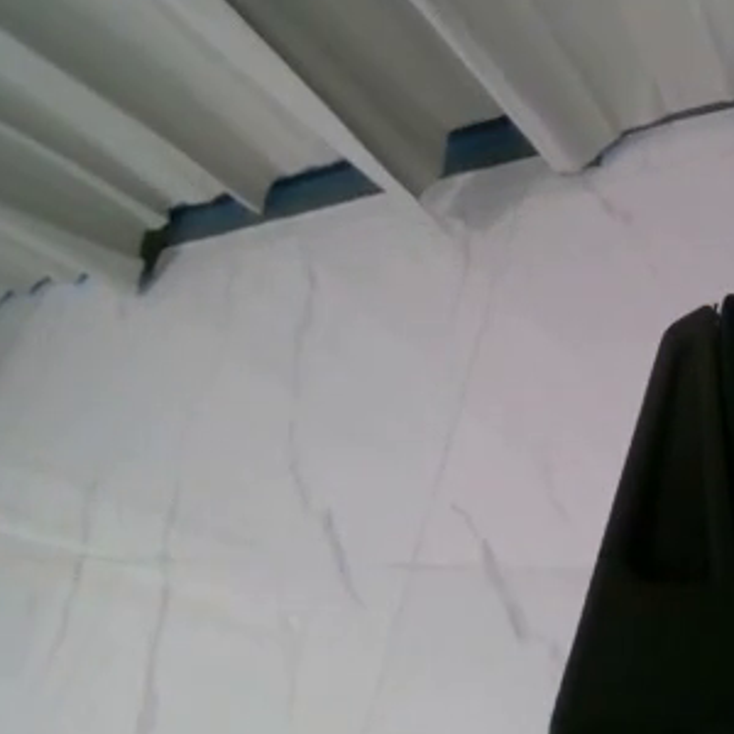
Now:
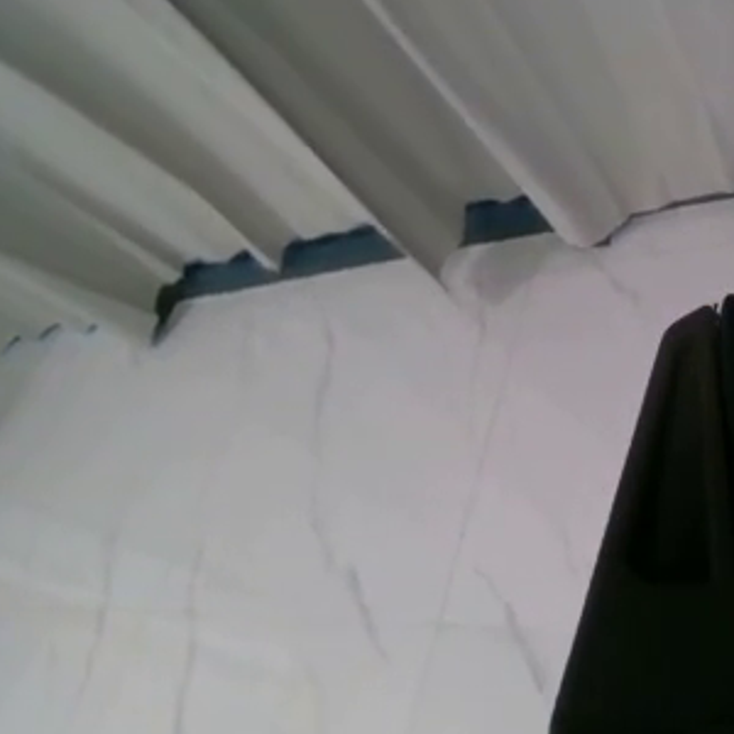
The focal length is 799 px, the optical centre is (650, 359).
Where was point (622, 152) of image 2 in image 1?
[609, 58]
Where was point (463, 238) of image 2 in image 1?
[444, 168]
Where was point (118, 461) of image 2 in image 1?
[102, 410]
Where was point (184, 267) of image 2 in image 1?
[170, 212]
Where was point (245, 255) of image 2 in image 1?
[228, 198]
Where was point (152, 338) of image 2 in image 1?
[139, 286]
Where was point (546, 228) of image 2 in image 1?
[532, 153]
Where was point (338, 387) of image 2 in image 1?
[320, 326]
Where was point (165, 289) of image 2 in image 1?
[150, 236]
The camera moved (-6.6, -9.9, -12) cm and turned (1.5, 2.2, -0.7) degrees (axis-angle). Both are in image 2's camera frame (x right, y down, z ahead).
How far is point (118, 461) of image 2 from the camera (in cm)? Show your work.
Match in image 1: (102, 410)
Lens distortion: small
Without the rotation = (102, 410) rotated by (-1.5, -2.2, 0.7) degrees = (54, 426)
Shift in x = 54 - 118 = -64 px
Pixels from centre = 54 - 650 = -596 px
Depth = (focal length * move right - pixels from centre * move ahead) / shift = (799 * (-6.6) - (-596) * (-12)) / (-64) = (-5273.4 - 7152) / (-64) = -12425.4 / (-64) = 194.1 cm
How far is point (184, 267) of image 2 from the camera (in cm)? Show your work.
Match in image 1: (170, 212)
Lens distortion: small
Without the rotation = (170, 212) rotated by (-1.5, -2.2, 0.7) degrees = (131, 224)
Shift in x = 131 - 184 = -53 px
Pixels from centre = 131 - 650 = -519 px
Depth = (focal length * move right - pixels from centre * move ahead) / shift = (799 * (-6.6) - (-519) * (-12)) / (-53) = (-5273.4 - 6228) / (-53) = -11501.4 / (-53) = 217.0 cm
